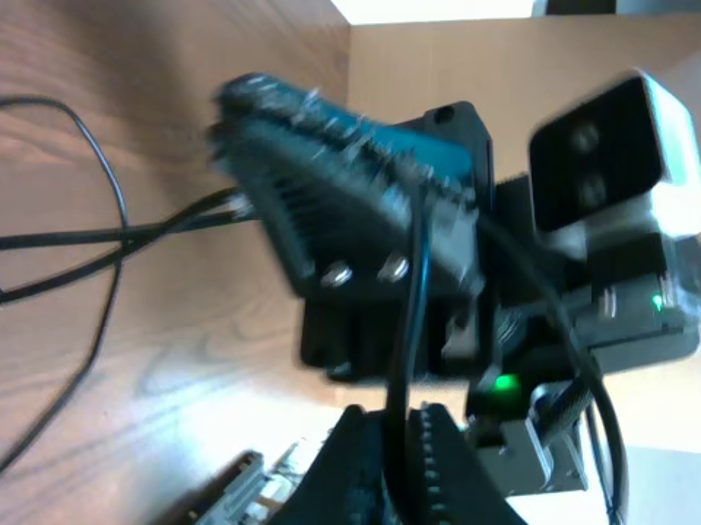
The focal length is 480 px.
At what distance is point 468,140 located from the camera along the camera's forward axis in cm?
16.6

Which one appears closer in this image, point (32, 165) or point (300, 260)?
point (300, 260)

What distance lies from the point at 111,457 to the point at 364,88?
779 millimetres

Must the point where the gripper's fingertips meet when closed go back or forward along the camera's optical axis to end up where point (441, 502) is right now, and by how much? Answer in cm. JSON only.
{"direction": "back", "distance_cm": 3.7}

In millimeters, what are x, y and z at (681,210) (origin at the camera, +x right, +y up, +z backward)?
(86, 13, -115)

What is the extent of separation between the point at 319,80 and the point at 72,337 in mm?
601

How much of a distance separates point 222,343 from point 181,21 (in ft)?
1.224

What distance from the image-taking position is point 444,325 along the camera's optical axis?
0.152 m

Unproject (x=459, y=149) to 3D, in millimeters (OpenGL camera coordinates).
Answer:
(37, 38, -157)

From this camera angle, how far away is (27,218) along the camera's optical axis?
36.8cm

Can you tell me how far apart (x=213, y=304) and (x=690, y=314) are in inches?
20.47

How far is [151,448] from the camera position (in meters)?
0.515

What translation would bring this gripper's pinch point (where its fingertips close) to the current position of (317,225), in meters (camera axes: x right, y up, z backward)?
(-0.018, 0.045, -0.044)

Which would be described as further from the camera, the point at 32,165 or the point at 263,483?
the point at 263,483

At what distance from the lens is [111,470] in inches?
18.34

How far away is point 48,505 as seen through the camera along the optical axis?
0.406 meters

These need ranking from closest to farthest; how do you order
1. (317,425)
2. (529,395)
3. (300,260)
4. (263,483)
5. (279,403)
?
(300,260) → (529,395) → (263,483) → (279,403) → (317,425)

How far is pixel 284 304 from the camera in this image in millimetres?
783

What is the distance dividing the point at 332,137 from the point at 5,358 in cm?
35.5

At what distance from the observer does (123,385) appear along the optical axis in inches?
18.51

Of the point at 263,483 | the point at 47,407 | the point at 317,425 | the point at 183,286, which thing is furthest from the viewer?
the point at 317,425

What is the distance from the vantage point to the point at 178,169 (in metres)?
0.520

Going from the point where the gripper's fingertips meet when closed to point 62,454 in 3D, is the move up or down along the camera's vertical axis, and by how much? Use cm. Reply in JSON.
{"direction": "down", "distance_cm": 12.5}

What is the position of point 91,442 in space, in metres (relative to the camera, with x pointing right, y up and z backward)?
(-0.227, -0.159, -0.439)

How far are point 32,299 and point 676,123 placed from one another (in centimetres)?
42.1

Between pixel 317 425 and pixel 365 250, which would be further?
pixel 317 425

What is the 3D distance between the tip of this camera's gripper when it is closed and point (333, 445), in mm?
24
